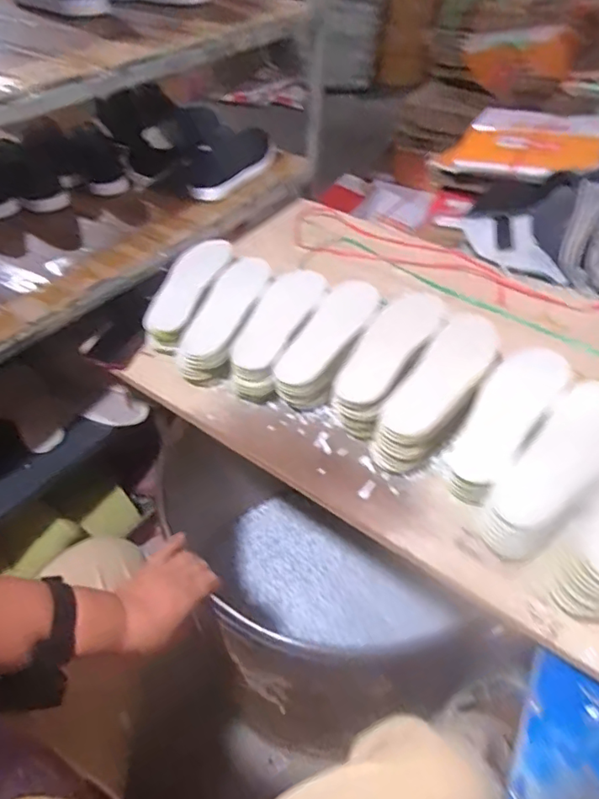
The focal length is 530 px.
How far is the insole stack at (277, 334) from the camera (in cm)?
84.6
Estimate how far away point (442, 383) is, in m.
0.693
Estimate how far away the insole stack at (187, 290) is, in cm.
92.2
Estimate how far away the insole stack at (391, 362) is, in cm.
77.3
